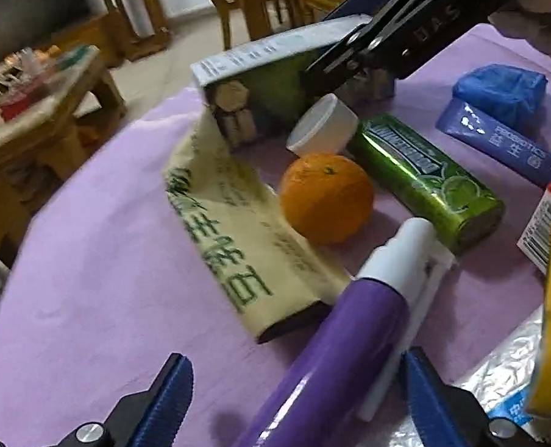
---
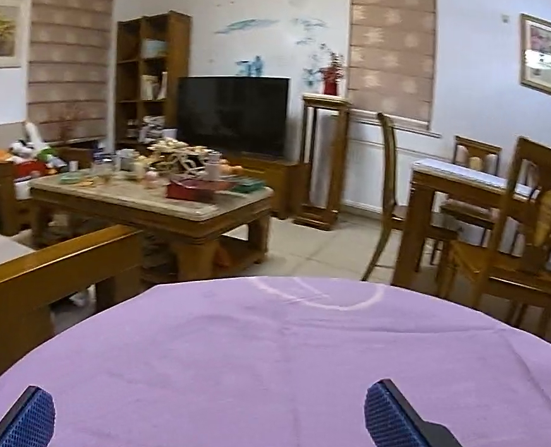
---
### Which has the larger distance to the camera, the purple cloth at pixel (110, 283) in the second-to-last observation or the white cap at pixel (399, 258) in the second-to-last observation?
The purple cloth is more distant.

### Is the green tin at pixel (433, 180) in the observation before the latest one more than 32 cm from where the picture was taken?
nope

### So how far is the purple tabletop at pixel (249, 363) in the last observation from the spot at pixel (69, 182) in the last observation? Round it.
Somewhere around 236 cm.

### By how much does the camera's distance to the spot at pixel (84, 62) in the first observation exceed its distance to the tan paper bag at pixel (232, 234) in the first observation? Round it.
150 cm farther.

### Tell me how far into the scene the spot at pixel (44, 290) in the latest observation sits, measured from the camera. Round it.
I'd estimate 82 cm.

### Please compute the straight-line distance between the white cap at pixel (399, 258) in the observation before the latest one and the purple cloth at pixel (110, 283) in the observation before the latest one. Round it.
approx 14 cm

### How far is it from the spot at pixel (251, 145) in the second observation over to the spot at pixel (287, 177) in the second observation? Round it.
Looks like 51 cm.

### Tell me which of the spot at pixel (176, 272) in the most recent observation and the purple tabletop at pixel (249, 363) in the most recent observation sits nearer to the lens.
The closer one is the purple tabletop at pixel (249, 363) in the most recent observation.

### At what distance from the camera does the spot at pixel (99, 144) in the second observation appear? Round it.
Roughly 414 cm.

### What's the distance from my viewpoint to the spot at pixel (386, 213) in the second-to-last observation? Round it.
I'd say 16 cm.

